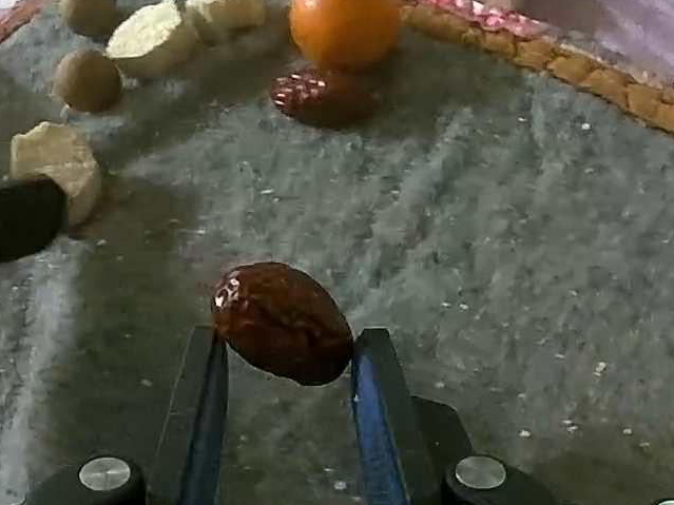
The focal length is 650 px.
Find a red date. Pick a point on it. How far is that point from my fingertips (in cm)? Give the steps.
Where the fingertips would meet: pixel (283, 364), depth ≈ 12.9 cm
Red date: pixel (283, 323), depth ≈ 11.4 cm
Ahead = object depth - fingertip depth = 11.4 - 12.9 = -1.5 cm
Right of the fingertips ≈ 0.0 cm
Down from the fingertips ≈ -1.2 cm
Straight-line distance = √(ahead² + right² + down²) = √((-1.5)² + 0.0² + (-1.2)²) = 1.9 cm
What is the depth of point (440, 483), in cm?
7.7
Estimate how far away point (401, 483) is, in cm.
7.7
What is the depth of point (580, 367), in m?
0.15
